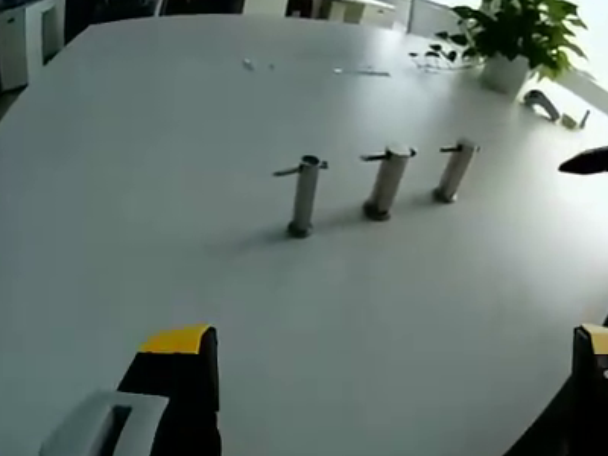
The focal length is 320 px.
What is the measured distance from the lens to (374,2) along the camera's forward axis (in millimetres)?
2702

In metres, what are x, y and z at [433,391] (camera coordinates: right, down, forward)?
(0.071, 0.102, 0.165)

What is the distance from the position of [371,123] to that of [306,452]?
1.251 feet

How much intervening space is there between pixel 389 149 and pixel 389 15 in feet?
10.899

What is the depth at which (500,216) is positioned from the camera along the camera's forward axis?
0.971ft

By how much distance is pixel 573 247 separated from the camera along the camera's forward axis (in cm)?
26.9

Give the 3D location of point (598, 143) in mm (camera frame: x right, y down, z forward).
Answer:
(846, -231, 616)

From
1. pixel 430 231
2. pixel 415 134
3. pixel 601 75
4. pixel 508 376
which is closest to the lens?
pixel 508 376

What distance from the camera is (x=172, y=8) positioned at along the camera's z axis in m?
3.713

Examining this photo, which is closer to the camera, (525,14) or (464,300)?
(464,300)

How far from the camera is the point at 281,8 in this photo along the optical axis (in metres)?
2.393

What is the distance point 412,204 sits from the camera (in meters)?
0.291

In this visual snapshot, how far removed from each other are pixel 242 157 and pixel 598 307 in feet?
1.271

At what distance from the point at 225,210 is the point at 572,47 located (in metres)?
0.887

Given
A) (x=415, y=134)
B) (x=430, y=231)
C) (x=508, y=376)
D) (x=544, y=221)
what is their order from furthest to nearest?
(x=415, y=134) → (x=544, y=221) → (x=430, y=231) → (x=508, y=376)

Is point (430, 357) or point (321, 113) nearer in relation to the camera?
point (430, 357)

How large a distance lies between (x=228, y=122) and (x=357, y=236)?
0.695 ft

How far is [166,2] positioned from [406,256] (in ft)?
16.980

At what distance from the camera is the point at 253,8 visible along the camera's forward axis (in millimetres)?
2344

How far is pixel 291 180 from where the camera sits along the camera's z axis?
0.296 m

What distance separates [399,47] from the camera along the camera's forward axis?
0.852m

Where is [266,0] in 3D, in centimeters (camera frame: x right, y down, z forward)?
(-46.0, -195.0, 231.4)
